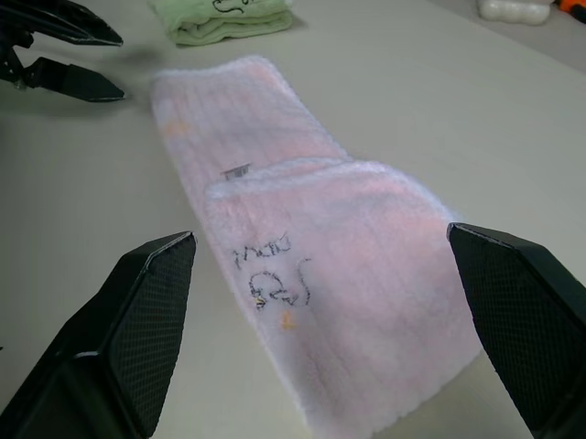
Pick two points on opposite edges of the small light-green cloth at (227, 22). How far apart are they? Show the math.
Physical size ≈ 15.1 cm
Opposite edges: (162, 22), (291, 22)
Apparent size = 291 − 162 = 129 px
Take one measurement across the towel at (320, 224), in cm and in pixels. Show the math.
Physical size ≈ 14.6 cm
Opposite edges: (225, 278), (408, 175)
Apparent size = √((408 − 225)² + (278 − 175)²) = 210 px
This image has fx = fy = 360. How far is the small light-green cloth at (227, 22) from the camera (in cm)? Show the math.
Depth = focal length × physical size / apparent size = 360 × 15.1 / 129 = 42.1 cm
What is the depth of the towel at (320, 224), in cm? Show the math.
Depth = focal length × physical size / apparent size = 360 × 14.6 / 210 = 25.0 cm
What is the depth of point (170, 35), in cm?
39.0
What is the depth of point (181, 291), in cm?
8.9
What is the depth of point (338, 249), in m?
0.230
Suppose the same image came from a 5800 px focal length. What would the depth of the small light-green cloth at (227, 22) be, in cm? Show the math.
Depth = focal length × physical size / apparent size = 5800 × 15.1 / 129 = 678.9 cm
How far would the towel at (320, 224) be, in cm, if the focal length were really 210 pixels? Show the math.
Depth = focal length × physical size / apparent size = 210 × 14.6 / 210 = 14.6 cm
